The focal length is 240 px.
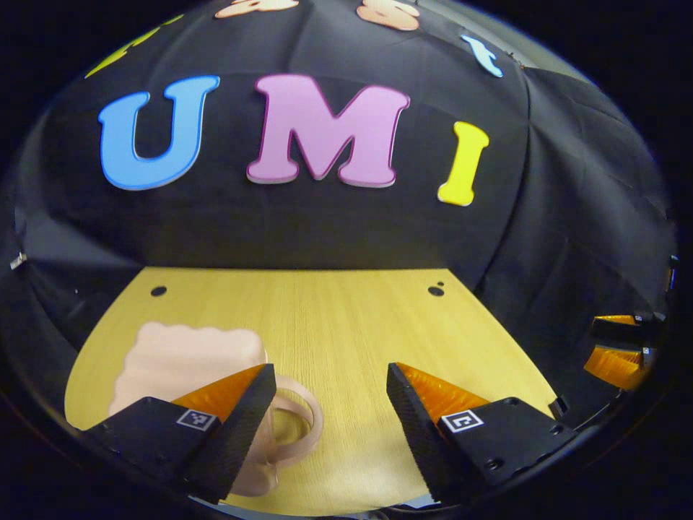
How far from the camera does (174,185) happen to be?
40.8cm

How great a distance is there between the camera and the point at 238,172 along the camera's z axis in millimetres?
436

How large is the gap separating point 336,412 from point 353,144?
56.7cm

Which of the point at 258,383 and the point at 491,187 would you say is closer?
the point at 258,383

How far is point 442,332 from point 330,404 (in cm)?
31.2

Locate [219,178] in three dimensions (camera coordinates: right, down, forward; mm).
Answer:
(-279, -207, 436)

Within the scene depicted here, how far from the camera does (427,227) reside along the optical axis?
62.0 centimetres

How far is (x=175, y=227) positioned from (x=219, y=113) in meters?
0.347

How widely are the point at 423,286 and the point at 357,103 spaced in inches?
22.07

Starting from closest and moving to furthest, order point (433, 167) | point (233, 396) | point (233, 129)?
point (233, 396) < point (233, 129) < point (433, 167)

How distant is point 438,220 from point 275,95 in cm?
54.0

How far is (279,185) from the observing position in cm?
47.7

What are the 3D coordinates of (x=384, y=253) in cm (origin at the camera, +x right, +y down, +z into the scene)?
(10.6, -2.0, 65.2)

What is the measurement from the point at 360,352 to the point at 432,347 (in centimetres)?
15.8

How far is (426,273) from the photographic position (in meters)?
0.714

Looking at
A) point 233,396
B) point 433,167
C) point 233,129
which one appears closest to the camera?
point 233,396

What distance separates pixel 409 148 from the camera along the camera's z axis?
1.573 ft

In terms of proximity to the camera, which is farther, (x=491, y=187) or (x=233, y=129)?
(x=491, y=187)

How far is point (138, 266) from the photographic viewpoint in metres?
0.532

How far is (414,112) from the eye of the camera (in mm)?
414

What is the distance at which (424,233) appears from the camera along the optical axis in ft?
2.070

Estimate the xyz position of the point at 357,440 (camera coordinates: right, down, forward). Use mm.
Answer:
(20, 302, 243)
